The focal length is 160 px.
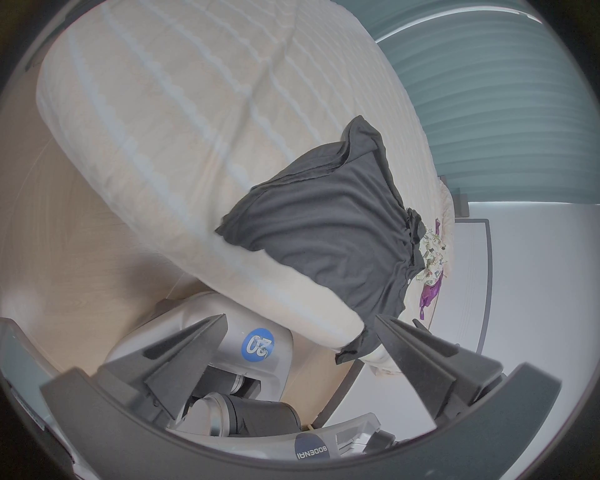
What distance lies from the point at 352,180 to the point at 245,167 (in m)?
0.199

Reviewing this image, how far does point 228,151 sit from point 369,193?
0.911 ft

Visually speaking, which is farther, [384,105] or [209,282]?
[384,105]

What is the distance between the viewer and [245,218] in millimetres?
166

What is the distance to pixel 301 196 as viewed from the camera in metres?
0.212

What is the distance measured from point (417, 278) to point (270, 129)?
745 mm

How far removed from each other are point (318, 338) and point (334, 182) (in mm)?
289

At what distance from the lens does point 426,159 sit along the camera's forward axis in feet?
2.574

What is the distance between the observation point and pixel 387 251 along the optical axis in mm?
385

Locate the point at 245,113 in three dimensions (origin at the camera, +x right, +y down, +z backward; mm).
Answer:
(-67, -155, -163)

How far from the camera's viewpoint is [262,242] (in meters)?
0.180

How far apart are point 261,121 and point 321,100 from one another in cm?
15.3

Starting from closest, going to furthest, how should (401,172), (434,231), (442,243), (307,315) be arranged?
(307,315), (401,172), (442,243), (434,231)

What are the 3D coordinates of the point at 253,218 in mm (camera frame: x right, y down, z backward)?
(-50, -23, -173)

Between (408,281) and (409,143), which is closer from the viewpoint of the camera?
(408,281)

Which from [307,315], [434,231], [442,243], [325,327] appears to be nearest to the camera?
[307,315]

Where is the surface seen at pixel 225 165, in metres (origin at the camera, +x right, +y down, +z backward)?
(-0.081, -0.080, -0.157)

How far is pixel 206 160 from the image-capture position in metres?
0.145

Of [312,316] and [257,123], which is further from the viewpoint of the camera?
[312,316]

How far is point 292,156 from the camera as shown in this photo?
21.1 cm

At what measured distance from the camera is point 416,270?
1.667ft

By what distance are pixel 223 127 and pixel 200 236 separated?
0.409ft

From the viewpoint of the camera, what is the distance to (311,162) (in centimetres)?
22.2
